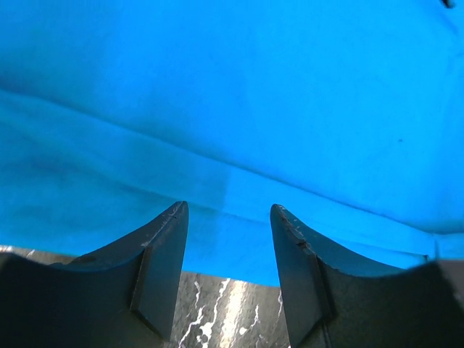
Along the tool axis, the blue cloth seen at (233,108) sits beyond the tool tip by 0.096 m.
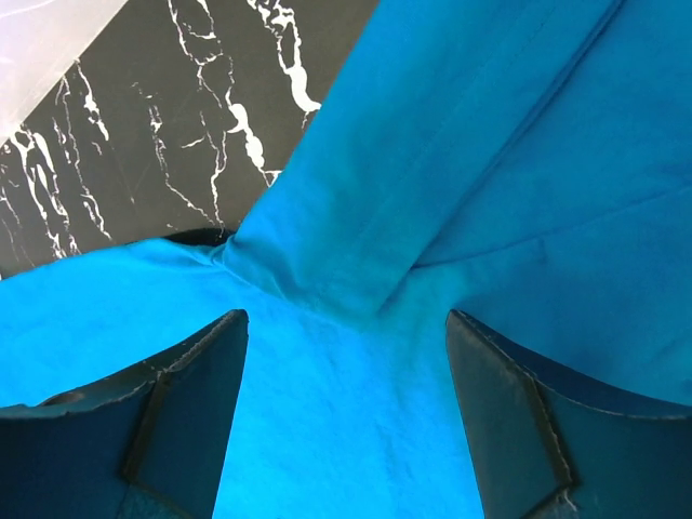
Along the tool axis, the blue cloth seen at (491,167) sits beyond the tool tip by 0.024 m.
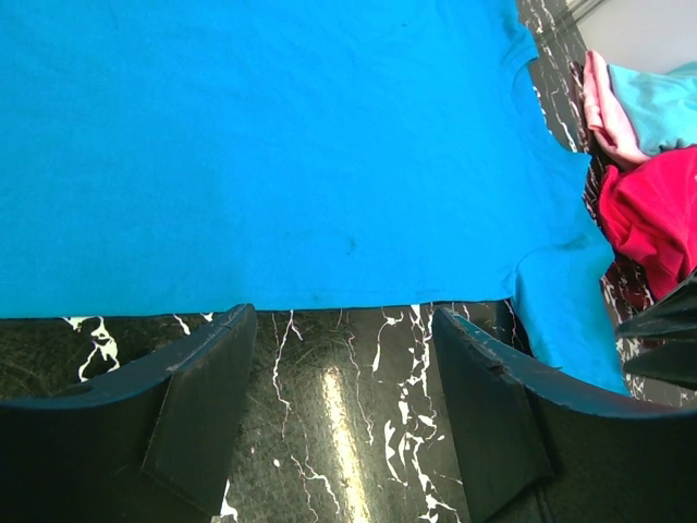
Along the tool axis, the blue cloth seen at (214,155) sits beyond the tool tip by 0.137 m.
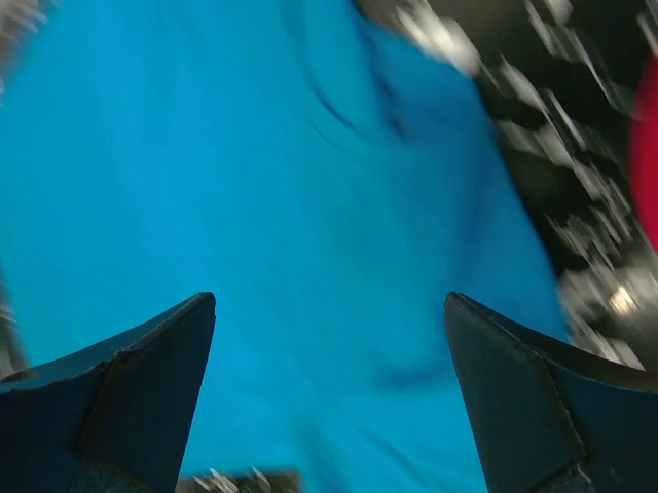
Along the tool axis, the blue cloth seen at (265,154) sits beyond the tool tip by 0.137 m.
